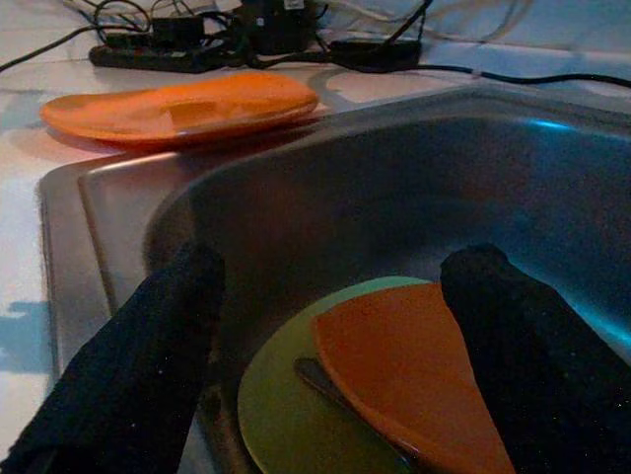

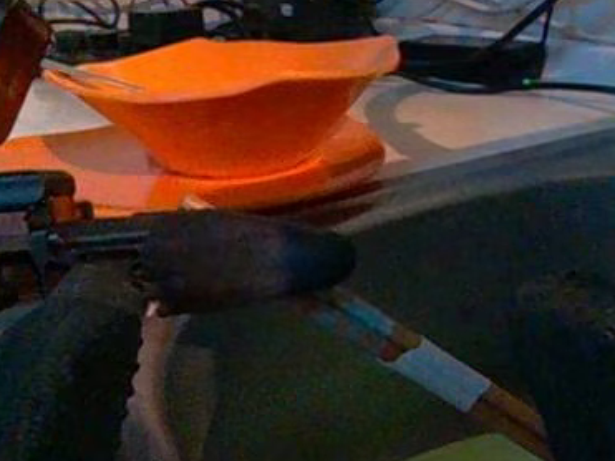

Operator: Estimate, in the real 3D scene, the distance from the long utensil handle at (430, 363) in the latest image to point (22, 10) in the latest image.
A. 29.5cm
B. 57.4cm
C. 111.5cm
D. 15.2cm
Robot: D
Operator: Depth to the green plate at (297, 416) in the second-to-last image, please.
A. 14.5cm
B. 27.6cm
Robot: B
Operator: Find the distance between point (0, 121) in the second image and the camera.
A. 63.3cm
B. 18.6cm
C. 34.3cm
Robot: B
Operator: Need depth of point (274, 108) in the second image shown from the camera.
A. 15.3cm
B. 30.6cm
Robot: B
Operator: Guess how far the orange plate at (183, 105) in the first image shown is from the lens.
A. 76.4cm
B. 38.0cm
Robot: B
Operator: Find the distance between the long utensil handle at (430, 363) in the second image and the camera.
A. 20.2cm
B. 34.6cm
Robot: A
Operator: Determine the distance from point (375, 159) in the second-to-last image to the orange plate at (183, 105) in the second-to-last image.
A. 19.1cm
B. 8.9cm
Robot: A
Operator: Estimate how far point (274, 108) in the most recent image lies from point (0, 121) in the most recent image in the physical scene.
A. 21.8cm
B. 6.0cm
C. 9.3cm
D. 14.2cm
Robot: D
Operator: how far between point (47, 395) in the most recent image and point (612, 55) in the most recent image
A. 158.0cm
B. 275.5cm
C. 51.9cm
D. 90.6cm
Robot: C
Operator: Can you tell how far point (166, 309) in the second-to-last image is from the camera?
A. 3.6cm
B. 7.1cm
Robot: B
